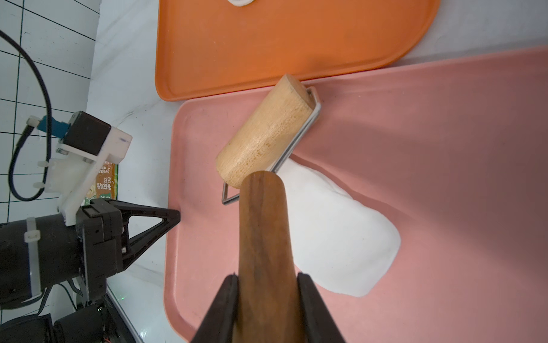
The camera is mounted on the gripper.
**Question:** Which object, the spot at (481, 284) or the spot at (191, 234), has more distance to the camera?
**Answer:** spot at (191, 234)

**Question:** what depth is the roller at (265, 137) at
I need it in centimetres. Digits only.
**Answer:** 15.4

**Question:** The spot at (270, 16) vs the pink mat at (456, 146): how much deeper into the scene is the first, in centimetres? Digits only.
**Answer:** 6.9

